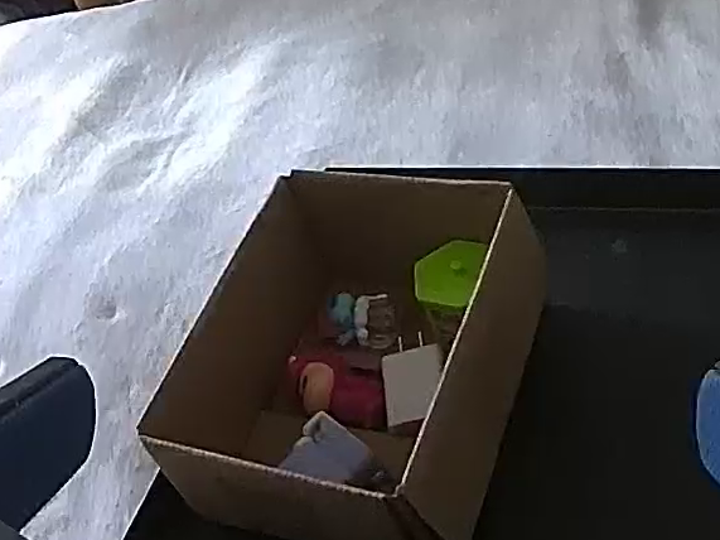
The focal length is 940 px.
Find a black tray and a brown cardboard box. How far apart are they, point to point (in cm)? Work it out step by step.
Black tray: at (679, 274), depth: about 53.2 cm
Brown cardboard box: at (223, 422), depth: about 49.8 cm
Difference across the image: about 27.2 cm
Depth difference = 53.2 - 49.8 = 3.4 cm
Total distance = sqrt(difference across the image^2 + depth difference^2) = sqrt(27.2^2 + 3.4^2) = 27.4 cm
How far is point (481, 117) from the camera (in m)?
0.730
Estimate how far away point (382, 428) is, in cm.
49.5
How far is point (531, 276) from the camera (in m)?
0.505
